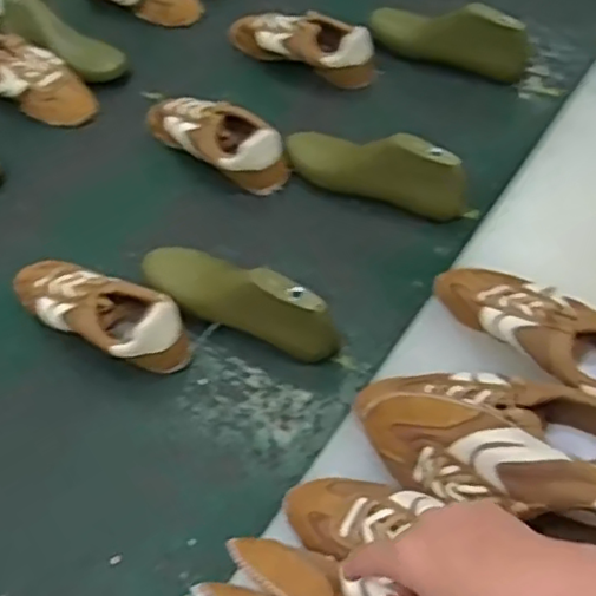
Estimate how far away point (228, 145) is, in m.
0.91
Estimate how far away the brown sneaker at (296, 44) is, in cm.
105.7
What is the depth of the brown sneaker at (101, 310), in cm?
79.7
